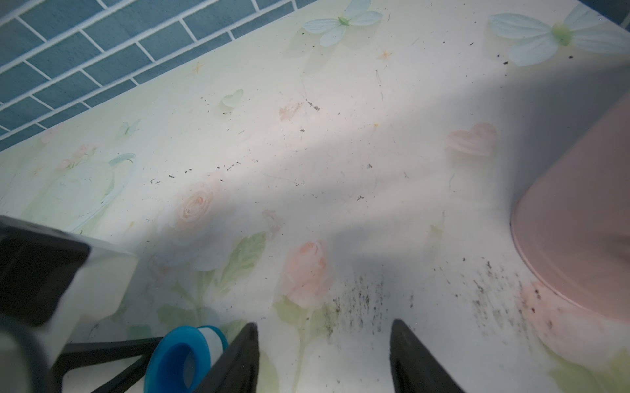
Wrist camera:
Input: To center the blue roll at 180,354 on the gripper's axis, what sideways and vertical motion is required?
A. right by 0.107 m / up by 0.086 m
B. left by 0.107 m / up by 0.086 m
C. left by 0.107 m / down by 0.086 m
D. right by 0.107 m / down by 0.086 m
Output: C
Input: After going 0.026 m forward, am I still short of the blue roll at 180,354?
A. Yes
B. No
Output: A
